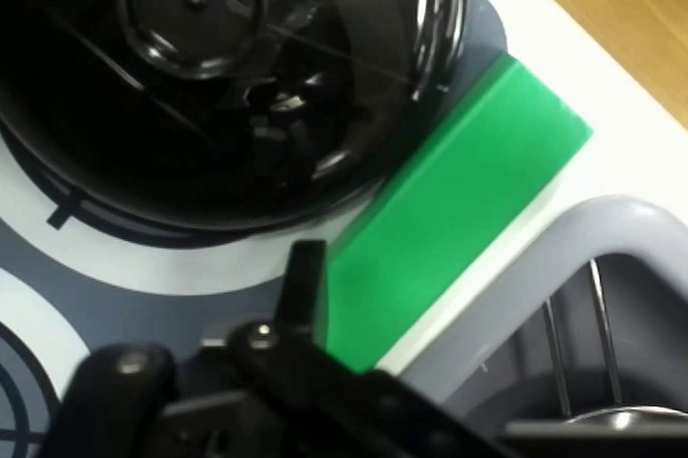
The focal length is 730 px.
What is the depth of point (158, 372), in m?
0.105
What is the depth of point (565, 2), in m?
0.699
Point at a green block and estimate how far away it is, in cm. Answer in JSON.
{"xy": [443, 216], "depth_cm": 18.4}
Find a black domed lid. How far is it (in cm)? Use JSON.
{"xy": [196, 144], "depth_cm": 17.9}
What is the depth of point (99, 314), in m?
0.203
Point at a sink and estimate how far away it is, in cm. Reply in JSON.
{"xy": [623, 220], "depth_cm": 20.2}
